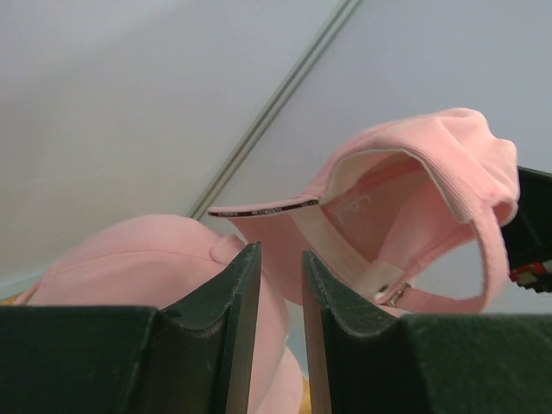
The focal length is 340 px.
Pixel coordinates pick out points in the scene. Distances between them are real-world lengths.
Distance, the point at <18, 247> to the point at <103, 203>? 14.3 centimetres
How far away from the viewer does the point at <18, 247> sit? 52.7 centimetres
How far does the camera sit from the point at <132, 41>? 40.7 centimetres
